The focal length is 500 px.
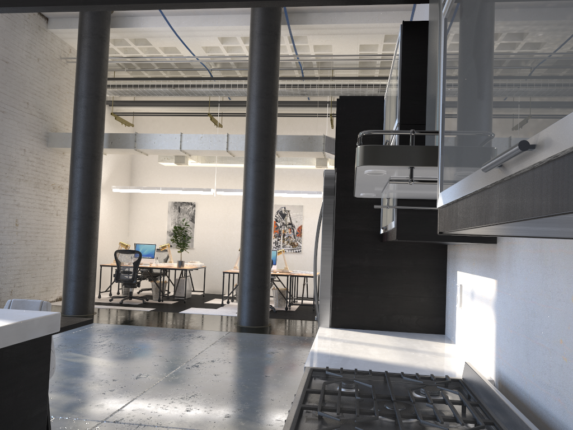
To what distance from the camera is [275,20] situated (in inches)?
324

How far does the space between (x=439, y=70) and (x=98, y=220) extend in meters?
8.23

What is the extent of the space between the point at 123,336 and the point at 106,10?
5.63m

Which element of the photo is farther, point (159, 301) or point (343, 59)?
point (159, 301)

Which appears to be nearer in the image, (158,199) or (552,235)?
(552,235)

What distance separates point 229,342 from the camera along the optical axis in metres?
6.60

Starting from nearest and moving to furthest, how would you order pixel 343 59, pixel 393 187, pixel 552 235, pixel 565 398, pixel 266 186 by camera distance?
pixel 552 235 < pixel 565 398 < pixel 393 187 < pixel 266 186 < pixel 343 59

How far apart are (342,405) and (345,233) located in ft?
4.49

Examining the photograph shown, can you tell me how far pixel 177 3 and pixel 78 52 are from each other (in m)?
7.81

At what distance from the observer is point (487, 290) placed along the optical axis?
1.88 meters

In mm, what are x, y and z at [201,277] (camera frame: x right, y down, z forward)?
(-2191, 1405, 12737)

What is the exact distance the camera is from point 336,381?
163cm

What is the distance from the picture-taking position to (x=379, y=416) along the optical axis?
55.0 inches

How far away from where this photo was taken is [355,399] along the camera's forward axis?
5.12ft

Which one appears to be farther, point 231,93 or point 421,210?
point 231,93

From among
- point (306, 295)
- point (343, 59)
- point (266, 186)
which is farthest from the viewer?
point (306, 295)

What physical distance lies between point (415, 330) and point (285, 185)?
10.0 m

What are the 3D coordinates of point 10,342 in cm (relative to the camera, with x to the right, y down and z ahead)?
(-116, 50, 208)

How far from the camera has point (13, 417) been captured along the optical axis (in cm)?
219

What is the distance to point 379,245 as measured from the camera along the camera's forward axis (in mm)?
2734

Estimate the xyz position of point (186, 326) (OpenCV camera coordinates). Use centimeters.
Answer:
(-156, 162, 771)

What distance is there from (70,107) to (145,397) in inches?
308

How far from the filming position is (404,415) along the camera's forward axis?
135cm
